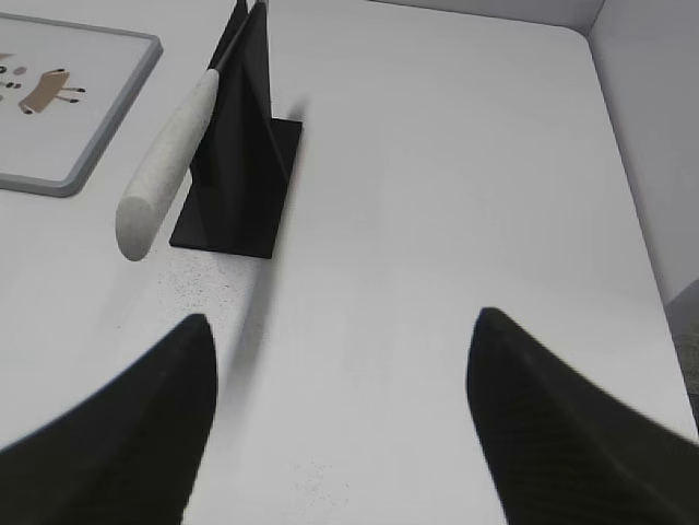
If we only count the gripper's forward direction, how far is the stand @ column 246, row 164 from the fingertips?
Approximately 302 mm.

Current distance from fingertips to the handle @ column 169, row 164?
Approximately 179 mm.

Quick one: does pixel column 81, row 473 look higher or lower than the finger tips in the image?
Lower.

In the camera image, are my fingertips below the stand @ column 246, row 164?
Yes.

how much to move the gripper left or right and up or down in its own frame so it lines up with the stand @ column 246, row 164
Left: 71 mm / down: 43 mm.

